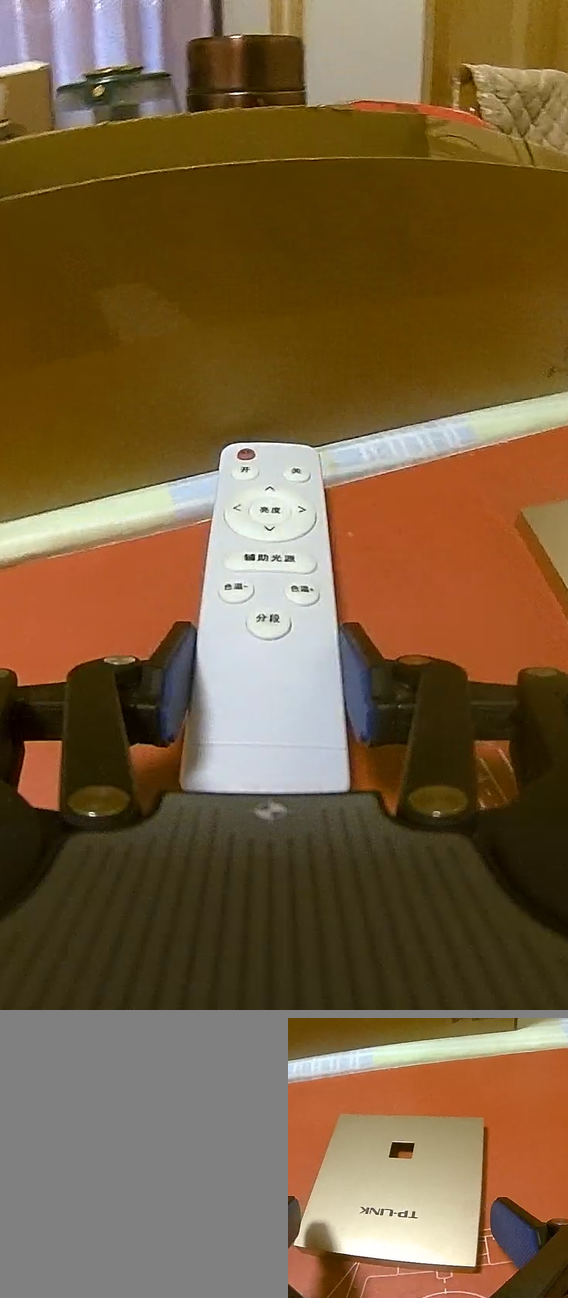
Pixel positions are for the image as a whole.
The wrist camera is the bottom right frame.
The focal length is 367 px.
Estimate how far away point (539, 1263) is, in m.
0.07
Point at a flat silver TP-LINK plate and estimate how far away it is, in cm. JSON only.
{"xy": [396, 1193], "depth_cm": 17.5}
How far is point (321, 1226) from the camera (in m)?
0.17
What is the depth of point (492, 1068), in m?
0.24
